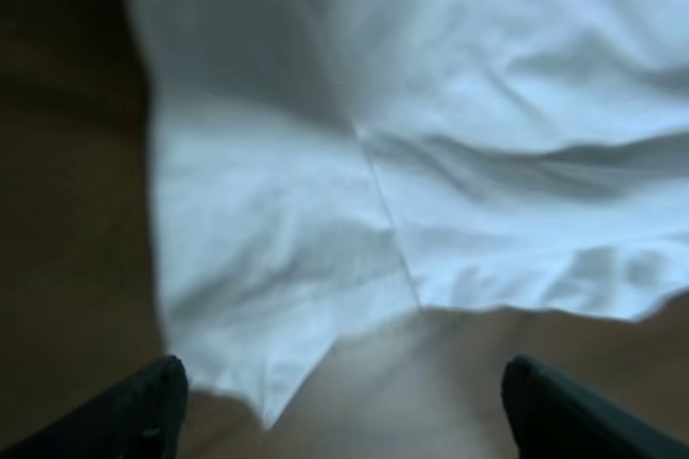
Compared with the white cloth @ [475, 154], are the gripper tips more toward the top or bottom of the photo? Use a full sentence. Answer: The gripper tips are nearer the bottom of the photo than the white cloth @ [475, 154].
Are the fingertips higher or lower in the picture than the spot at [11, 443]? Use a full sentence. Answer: In the picture, the fingertips appear higher than the spot at [11, 443].
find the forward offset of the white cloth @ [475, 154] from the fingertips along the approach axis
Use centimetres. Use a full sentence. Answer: Along where the gripper points, the separation between its tips and the white cloth @ [475, 154] is 10.9 cm.
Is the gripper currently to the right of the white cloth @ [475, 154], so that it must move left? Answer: no
